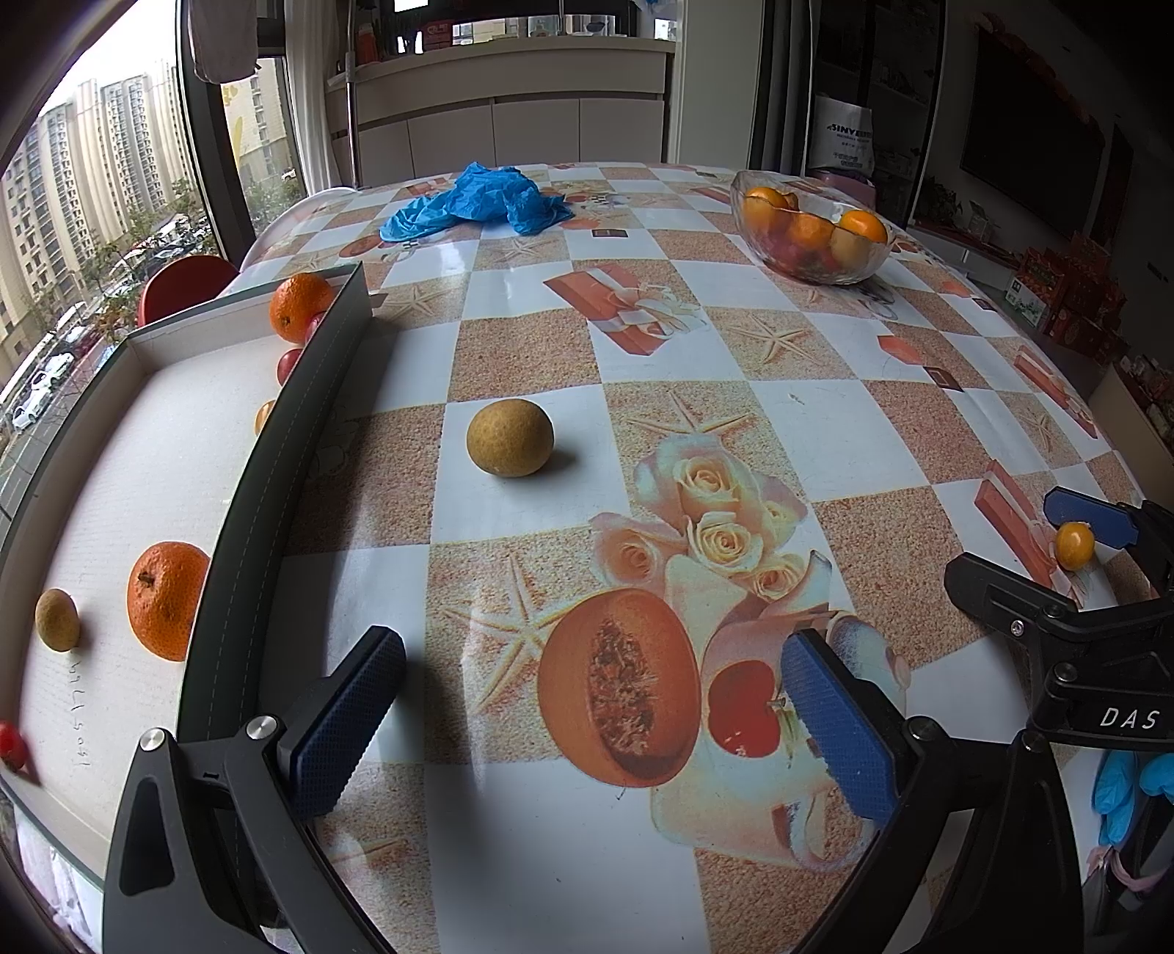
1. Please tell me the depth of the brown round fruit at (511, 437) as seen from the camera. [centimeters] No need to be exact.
approximately 13 centimeters
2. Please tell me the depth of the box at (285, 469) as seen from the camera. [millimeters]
approximately 131 millimeters
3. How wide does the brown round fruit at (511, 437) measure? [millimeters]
approximately 28 millimeters
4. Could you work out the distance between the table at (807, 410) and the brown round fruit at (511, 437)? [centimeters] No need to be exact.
approximately 12 centimeters
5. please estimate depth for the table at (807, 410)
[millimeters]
approximately 171 millimeters
